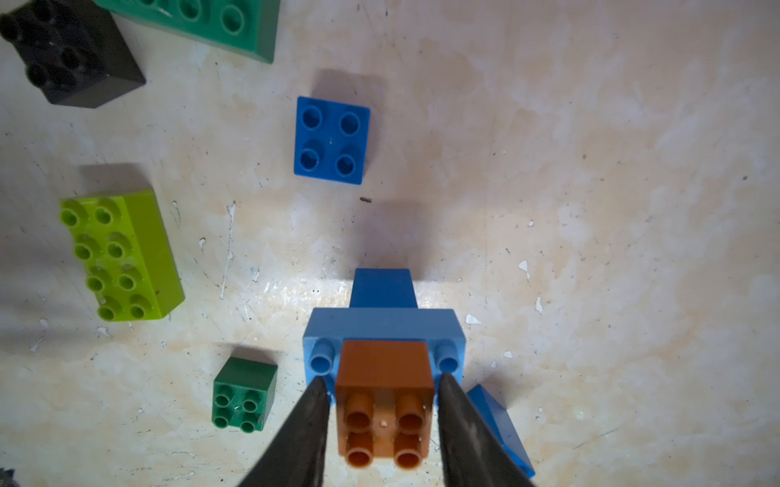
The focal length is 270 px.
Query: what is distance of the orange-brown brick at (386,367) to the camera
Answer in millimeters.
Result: 90 mm
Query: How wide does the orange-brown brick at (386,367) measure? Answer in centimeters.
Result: 2.9 cm
